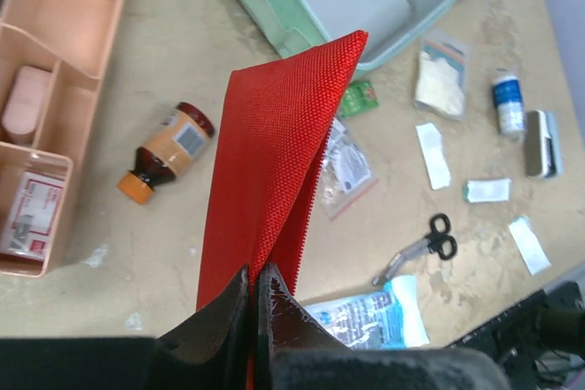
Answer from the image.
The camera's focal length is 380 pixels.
Find the distance between the brown bottle and the camera. (in mm)
332
Find the true width of the brown bottle. (in mm)
41
What is the real-world size of the brown bottle at its longest? (in mm)
98
What's the straight distance from the brown bottle @ <168, 151> over to the green packet @ <359, 101>? (in mm)
236
